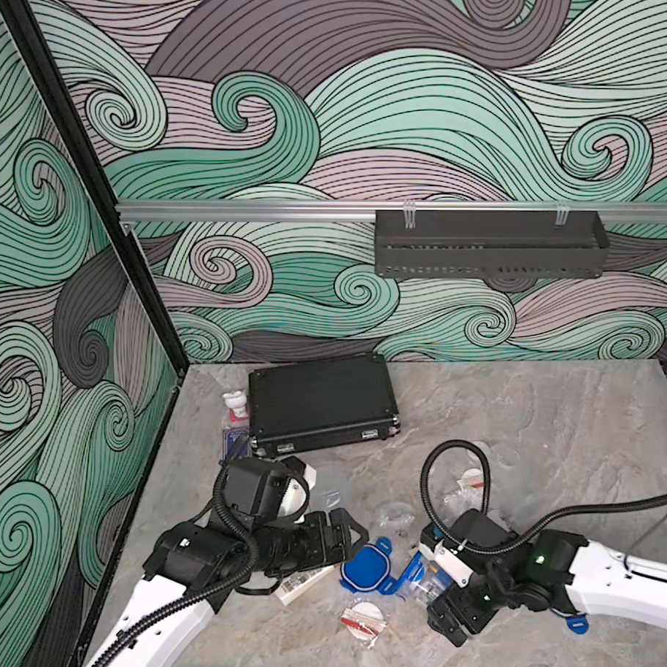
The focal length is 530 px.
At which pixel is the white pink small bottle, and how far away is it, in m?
(239, 418), 1.108 m
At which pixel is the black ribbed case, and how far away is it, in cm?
(332, 402), 108.0 cm
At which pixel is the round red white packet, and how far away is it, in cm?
(364, 620), 86.0 cm
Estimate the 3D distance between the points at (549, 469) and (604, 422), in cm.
18.2
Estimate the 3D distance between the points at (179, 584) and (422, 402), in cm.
74.3
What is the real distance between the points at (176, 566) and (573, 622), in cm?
63.3
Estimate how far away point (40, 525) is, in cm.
81.1
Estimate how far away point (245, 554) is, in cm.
52.9
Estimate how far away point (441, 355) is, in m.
1.279
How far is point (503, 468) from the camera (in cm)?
105.2
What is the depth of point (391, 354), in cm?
125.4
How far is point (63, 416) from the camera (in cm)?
86.6
